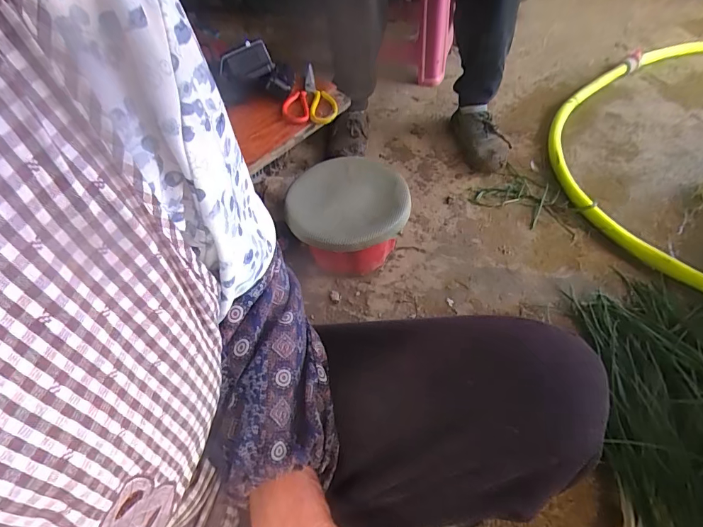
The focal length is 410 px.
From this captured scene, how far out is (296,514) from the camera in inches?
10.81

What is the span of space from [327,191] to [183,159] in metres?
0.618

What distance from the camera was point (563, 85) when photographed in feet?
4.040

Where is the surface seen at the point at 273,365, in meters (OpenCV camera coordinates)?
(-0.056, 0.074, 0.298)

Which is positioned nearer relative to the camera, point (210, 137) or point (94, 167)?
point (94, 167)

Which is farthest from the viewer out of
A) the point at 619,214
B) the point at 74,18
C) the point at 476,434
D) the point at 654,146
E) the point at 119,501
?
the point at 654,146

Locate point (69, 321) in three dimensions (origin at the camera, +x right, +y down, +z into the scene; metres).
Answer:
(-0.110, 0.023, 0.161)

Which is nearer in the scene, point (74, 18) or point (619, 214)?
point (74, 18)

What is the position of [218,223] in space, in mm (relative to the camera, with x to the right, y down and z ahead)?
(-71, -21, 219)

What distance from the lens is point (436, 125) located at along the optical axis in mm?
1119

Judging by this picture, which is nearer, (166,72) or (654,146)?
(166,72)

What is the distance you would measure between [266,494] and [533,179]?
0.960 m

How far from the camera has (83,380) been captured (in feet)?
0.549

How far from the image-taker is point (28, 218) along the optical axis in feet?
0.480

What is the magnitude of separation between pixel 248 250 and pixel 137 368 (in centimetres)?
10.3

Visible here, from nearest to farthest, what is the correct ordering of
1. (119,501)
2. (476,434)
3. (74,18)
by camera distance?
(74,18) < (119,501) < (476,434)

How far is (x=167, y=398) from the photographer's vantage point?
0.683 feet

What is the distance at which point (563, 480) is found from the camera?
0.250 metres

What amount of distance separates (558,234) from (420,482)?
789 millimetres

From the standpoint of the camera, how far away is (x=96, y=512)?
0.583 ft

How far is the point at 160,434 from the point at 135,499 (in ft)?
0.105

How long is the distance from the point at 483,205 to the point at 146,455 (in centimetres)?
89.8

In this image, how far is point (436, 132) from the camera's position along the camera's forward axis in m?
1.109
